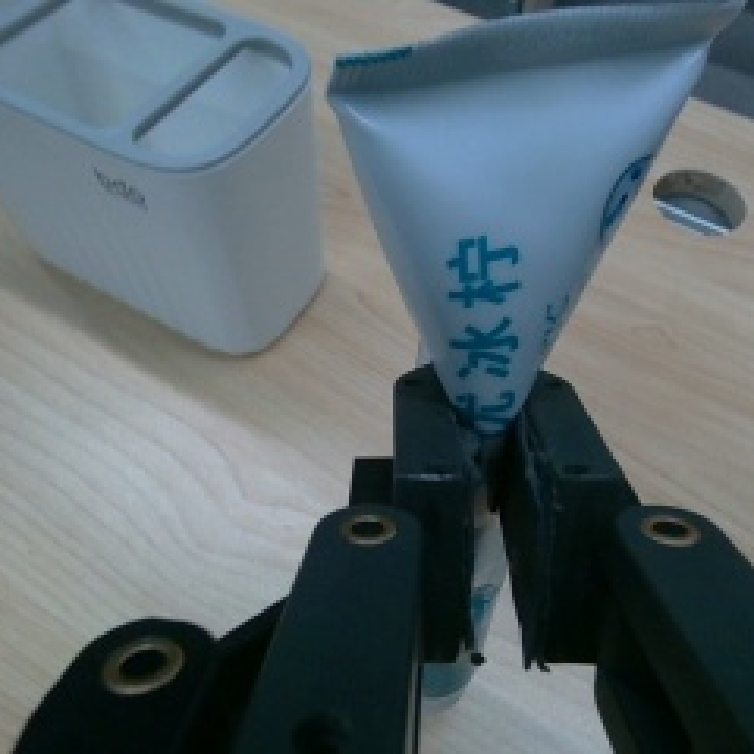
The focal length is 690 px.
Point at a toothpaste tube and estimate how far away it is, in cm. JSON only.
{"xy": [507, 117], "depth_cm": 7.1}
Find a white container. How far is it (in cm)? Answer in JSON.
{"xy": [26, 70], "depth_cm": 25.8}
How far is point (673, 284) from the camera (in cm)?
33.5
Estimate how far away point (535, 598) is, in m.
0.081
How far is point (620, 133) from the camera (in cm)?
7.2
